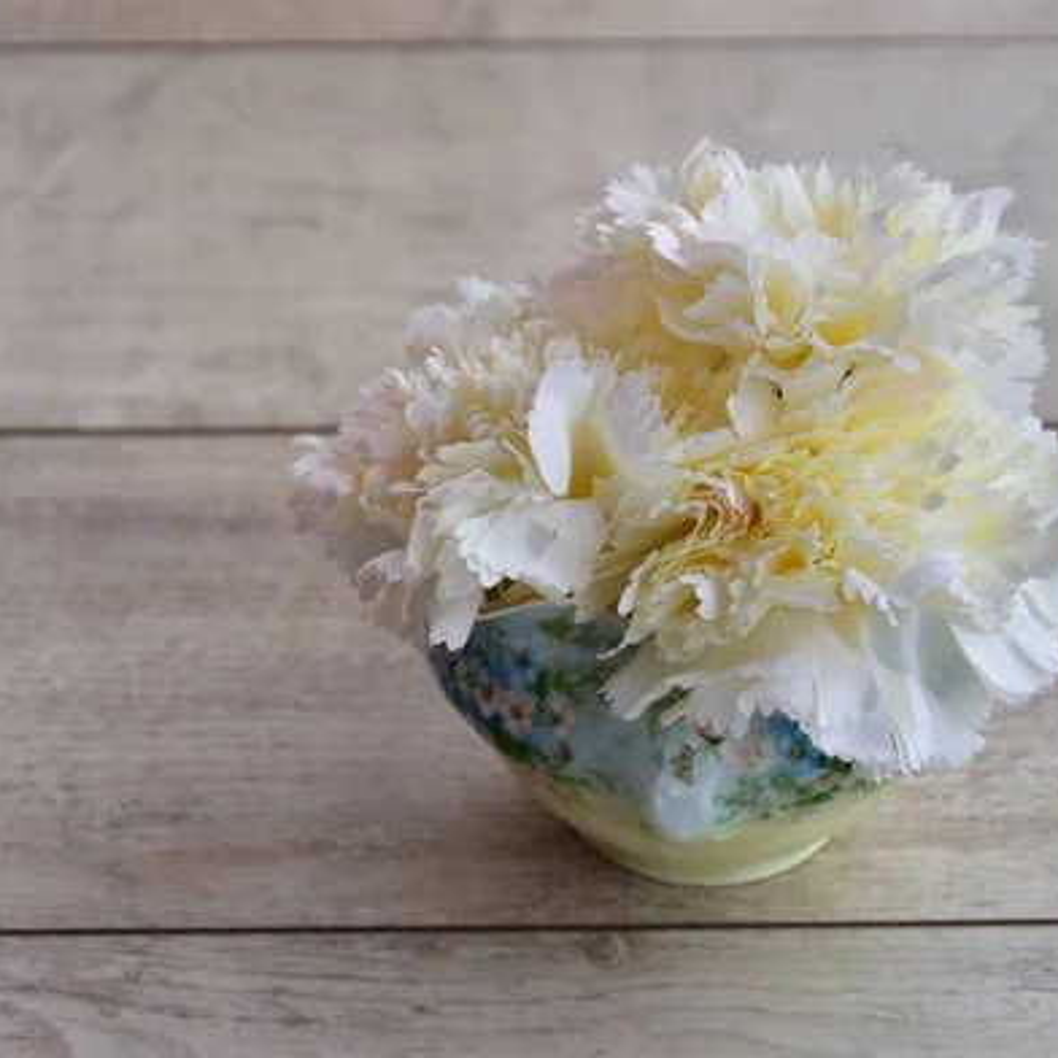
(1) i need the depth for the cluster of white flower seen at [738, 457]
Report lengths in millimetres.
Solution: approximately 430 millimetres
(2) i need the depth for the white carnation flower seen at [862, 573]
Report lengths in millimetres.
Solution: approximately 425 millimetres
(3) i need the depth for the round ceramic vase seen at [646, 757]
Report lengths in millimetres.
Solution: approximately 457 millimetres
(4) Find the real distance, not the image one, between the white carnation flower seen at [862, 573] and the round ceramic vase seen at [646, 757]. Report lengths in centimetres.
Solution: approximately 5.2 centimetres
